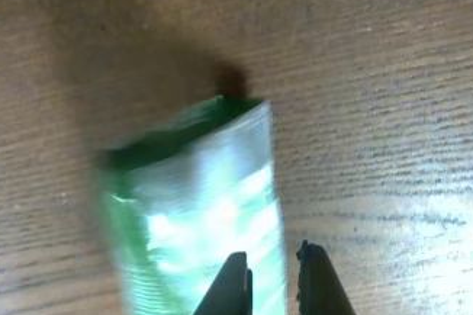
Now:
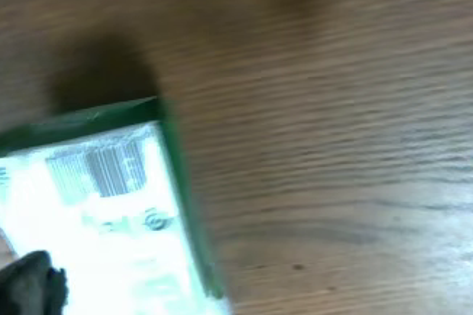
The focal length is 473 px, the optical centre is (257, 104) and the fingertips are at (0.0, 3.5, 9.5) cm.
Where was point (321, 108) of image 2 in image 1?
[283, 129]
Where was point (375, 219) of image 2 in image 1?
[335, 231]
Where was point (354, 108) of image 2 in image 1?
[313, 128]
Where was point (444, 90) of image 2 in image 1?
[391, 112]
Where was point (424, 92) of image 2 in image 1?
[373, 113]
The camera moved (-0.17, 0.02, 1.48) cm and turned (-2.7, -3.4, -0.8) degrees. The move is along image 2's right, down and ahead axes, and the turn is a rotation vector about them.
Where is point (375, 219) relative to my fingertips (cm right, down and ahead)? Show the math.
In image 1: (335, 231)
Lens distortion: small
With the camera's turn undone = (335, 231) rotated by (2.7, 3.4, 0.8) degrees = (361, 210)
Disparity in x = 361 - 375 = -14 px
Pixels from centre = 361 - 257 = 104 px
Depth = (focal length * move right - pixels from centre * move ahead) / disparity = (473 * (-0.17) - 104 * 1.48) / (-14) = (-80.41 - 153.92) / (-14) = -234.33 / (-14) = 16.7 cm
Right of the camera = (x - centre x) * depth / focal length = (375 - 257) * 16.7 / 473 = 4.2 cm
Down from the camera = (y - centre y) * depth / focal length = (219 - 104) * 16.7 / 473 = 4.1 cm
Offset = (right, down, depth) - fingertips = (4.2, 4.1, 16.7) - (0.0, 3.5, 9.5) = (4.2, 0.6, 7.2) cm
Between the fingers? no
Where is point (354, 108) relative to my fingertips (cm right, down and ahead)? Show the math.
In image 1: (313, 128)
Lens distortion: small
With the camera's turn undone = (313, 128) rotated by (2.7, 3.4, 0.8) degrees = (341, 107)
Disparity in x = 341 - 354 = -13 px
Pixels from centre = 341 - 257 = 84 px
Depth = (focal length * move right - pixels from centre * move ahead) / disparity = (473 * (-0.17) - 84 * 1.48) / (-13) = (-80.41 - 124.32) / (-13) = -204.73 / (-13) = 15.7 cm
Right of the camera = (x - centre x) * depth / focal length = (354 - 257) * 15.7 / 473 = 3.2 cm
Down from the camera = (y - centre y) * depth / focal length = (108 - 104) * 15.7 / 473 = 0.1 cm
Offset = (right, down, depth) - fingertips = (3.2, 0.1, 15.7) - (0.0, 3.5, 9.5) = (3.2, -3.4, 6.2) cm
Between the fingers? no
